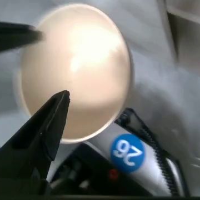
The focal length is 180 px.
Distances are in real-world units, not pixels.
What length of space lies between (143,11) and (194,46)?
313 millimetres

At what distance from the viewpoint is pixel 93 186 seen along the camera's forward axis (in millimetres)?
521

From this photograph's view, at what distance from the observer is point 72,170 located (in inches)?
21.68

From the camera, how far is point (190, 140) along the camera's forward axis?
0.641 meters

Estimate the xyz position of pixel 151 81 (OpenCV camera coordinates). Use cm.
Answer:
(21.2, -7.6, 71.8)

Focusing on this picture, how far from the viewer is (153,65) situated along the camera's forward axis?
0.717 meters

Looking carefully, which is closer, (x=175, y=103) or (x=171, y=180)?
(x=171, y=180)

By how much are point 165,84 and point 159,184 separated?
39.2 centimetres

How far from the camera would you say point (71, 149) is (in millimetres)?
567

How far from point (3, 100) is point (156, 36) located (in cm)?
59.2

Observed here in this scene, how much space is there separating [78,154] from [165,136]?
1.138 feet

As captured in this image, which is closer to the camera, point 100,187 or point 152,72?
point 100,187

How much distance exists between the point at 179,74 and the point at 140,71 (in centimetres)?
15.7

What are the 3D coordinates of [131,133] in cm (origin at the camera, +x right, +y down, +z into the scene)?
(8.8, 9.0, 48.7)

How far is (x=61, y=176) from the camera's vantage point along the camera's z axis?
564 mm

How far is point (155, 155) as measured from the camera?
17.57 inches

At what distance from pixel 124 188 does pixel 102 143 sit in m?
0.135

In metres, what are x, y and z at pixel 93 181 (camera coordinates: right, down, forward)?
(-0.018, 0.230, 0.520)

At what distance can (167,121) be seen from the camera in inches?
26.95

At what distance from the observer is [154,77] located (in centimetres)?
71.4

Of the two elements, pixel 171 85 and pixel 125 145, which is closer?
pixel 125 145
